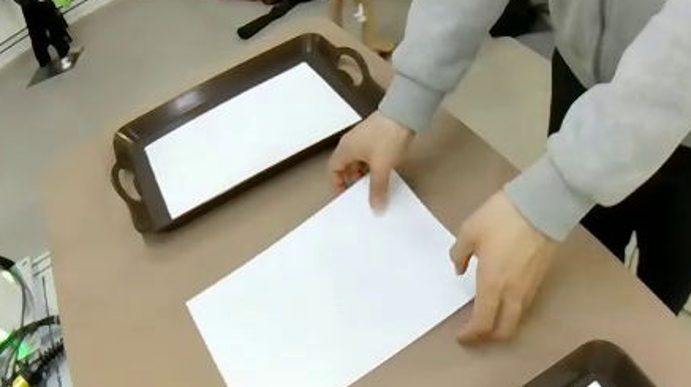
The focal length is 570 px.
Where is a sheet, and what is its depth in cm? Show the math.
Location: (340, 294)
Endpoints: (223, 375), (440, 223)
Size in the image = sqrt((440 - 223)^2 + (375 - 223)^2) = 265 px
Real size: about 29.5 cm
Depth = focal length * real size / size in the image = 570 * 29.5 / 265 = 63.5 cm
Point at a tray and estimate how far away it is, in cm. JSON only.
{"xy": [337, 65], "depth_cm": 87.5}
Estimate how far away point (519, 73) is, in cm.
216.6
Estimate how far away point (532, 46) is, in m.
2.258
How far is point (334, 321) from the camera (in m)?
0.601
